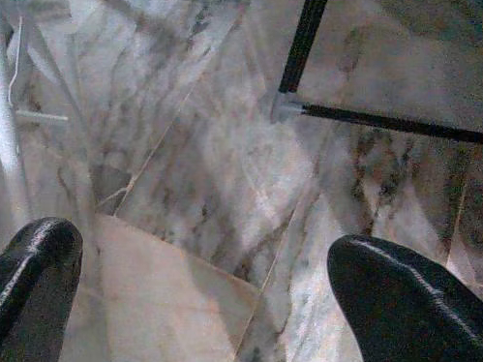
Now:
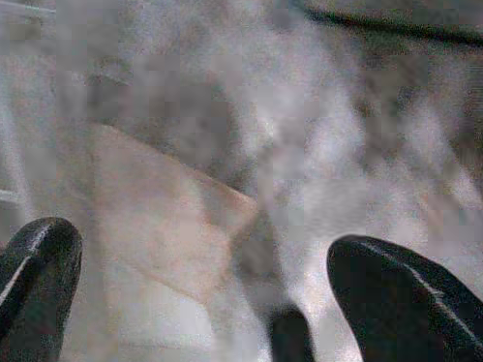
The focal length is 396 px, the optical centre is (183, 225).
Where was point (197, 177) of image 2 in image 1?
[202, 266]
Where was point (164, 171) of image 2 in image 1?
[169, 261]
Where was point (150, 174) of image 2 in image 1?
[156, 264]
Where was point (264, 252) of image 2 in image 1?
[271, 341]
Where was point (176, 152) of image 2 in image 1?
[181, 241]
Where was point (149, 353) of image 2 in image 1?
out of view
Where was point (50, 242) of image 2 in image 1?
on the gripper
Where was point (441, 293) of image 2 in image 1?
on the gripper
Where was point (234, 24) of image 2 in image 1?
[231, 114]
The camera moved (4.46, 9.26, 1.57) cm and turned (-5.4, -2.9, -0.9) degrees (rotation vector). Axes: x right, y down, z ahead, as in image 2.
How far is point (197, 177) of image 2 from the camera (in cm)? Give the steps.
In image 1: (202, 266)
Lens distortion: small
Without the rotation = (202, 266) rotated by (5.4, 2.9, 0.9) degrees = (222, 229)
Parallax in y = 229 - 177 = 52 px
Pixels from centre = 229 - 225 = 4 px
Depth = (focal length * move down - pixels from centre * move ahead) / parallax = (396 * 9.26 - 4 * 1.57) / 52 = (3666.96 - 6.28) / 52 = 3660.68 / 52 = 70.4 cm
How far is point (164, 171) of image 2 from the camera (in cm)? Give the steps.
In image 1: (169, 261)
Lens distortion: small
Without the rotation = (169, 261) rotated by (5.4, 2.9, 0.9) degrees = (189, 223)
Parallax in y = 223 - 171 = 52 px
Pixels from centre = 223 - 225 = -2 px
Depth = (focal length * move down - pixels from centre * move ahead) / parallax = (396 * 9.26 - (-2) * 1.57) / 52 = (3666.96 - (-3.14)) / 52 = 3670.1 / 52 = 70.6 cm
